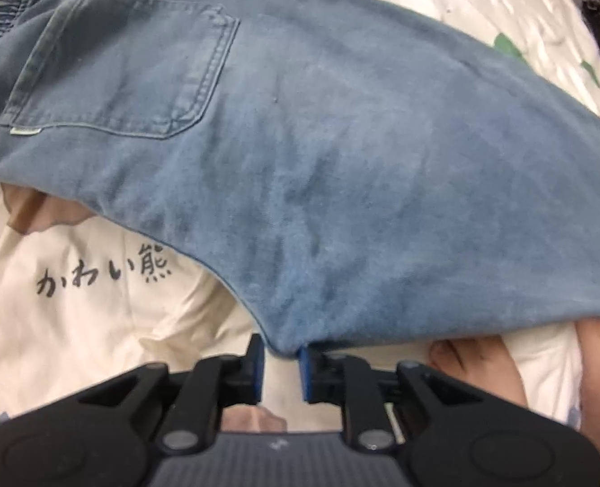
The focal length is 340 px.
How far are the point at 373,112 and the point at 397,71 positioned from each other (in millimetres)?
52

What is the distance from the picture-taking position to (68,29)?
0.17 m

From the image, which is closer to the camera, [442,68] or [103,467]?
[103,467]

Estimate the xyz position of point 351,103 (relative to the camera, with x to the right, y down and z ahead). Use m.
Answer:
(0.033, -0.089, 0.196)

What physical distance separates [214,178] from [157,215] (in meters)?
0.04

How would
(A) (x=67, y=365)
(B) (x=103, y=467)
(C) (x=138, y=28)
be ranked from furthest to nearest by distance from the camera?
(C) (x=138, y=28), (A) (x=67, y=365), (B) (x=103, y=467)

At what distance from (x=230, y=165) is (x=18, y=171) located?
0.495ft

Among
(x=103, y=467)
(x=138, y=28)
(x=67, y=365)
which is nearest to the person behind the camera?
(x=103, y=467)

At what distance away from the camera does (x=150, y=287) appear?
0.17m

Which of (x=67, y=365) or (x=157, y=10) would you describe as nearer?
(x=67, y=365)

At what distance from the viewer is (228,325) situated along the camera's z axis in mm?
188

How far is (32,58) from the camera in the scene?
0.16 meters

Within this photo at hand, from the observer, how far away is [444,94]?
209 mm

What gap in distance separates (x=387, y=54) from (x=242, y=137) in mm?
134

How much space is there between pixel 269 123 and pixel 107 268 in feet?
0.42

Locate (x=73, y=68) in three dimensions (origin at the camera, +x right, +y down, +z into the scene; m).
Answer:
(-0.165, -0.132, 0.178)

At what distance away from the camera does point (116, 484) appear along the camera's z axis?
0.04m

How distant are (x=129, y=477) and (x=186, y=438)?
0.02 meters

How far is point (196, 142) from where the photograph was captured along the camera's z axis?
179 millimetres

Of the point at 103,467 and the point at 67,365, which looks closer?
the point at 103,467

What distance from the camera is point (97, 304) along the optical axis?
0.543ft

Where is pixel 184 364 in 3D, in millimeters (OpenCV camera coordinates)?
(-64, 68, 169)

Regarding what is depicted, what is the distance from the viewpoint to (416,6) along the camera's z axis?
0.854 feet
